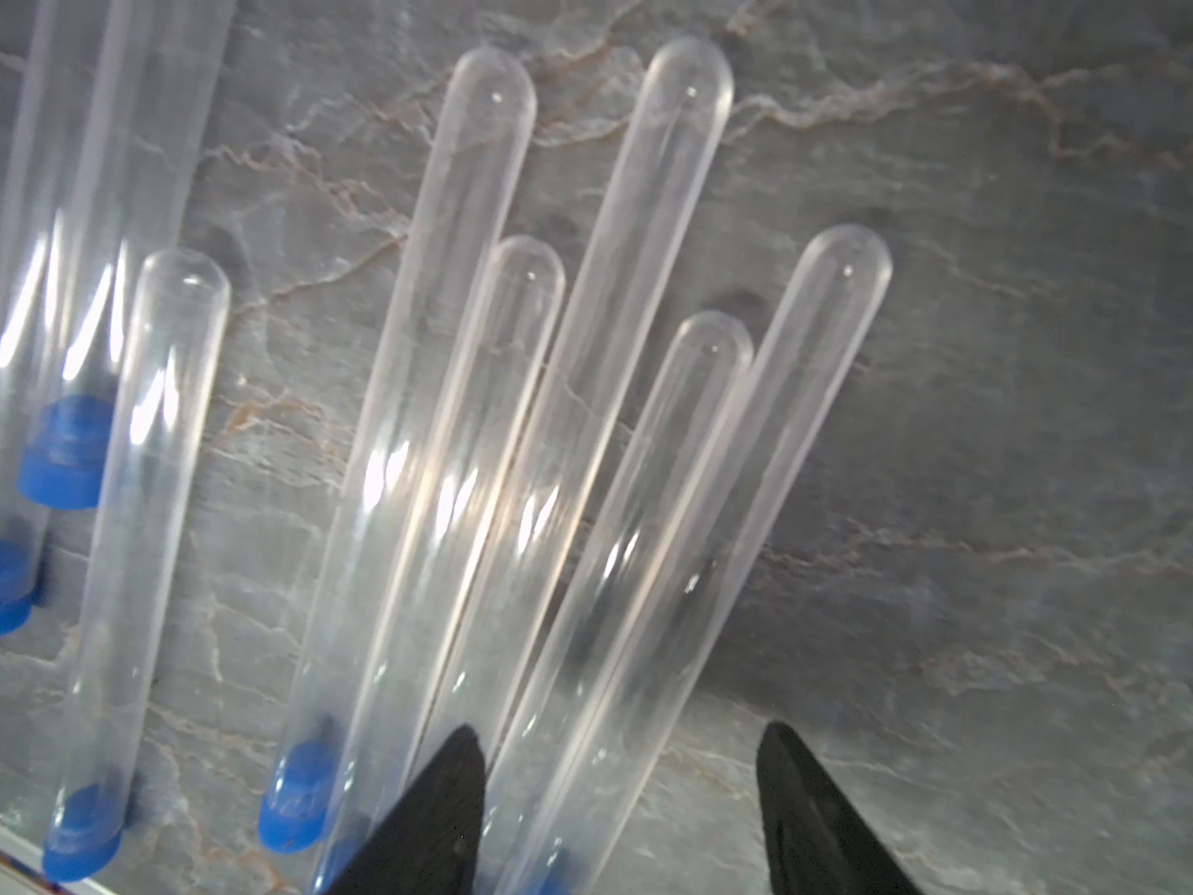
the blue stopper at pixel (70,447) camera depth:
11 cm
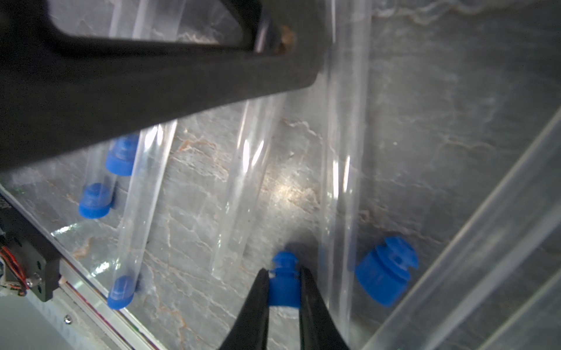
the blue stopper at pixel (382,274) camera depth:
7 cm
